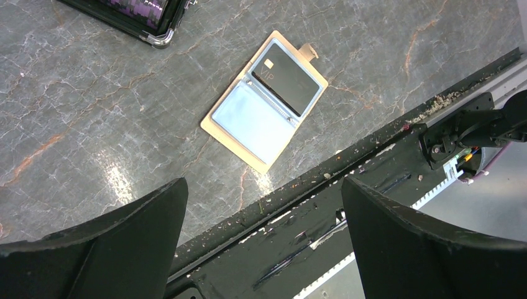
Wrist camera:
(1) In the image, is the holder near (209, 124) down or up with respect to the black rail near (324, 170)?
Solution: up
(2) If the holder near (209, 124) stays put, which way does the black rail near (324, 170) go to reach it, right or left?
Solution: left
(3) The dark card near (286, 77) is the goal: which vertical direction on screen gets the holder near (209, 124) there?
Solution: up
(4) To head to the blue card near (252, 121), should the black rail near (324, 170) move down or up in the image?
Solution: up
